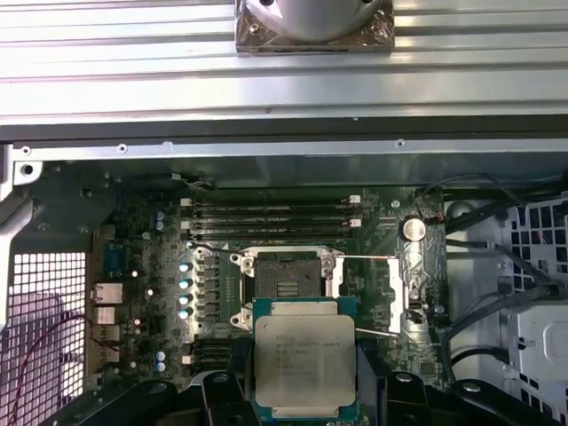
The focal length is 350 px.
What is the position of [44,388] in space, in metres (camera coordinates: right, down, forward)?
(-0.159, 0.115, 0.233)

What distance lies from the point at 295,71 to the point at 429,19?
0.146 meters

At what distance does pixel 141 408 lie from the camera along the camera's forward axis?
0.315 feet

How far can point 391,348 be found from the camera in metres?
0.309

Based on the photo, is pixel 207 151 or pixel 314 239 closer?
pixel 207 151

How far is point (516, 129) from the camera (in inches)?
6.75

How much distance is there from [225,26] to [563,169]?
323mm

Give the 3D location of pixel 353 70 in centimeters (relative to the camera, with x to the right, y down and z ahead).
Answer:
(7.1, -14.5, 34.8)

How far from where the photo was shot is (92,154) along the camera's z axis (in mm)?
176

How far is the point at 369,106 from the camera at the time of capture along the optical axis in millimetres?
344

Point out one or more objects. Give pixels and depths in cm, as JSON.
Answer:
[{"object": "cpu", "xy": [305, 360], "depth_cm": 15.0}, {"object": "motherboard", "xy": [133, 223], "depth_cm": 32.3}]

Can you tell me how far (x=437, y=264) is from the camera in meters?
0.314

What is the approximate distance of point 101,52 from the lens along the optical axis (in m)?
0.353

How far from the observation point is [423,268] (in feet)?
1.031

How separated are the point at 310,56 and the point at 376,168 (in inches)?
6.42

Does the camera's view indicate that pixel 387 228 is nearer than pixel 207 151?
No

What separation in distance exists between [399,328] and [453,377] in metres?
0.061
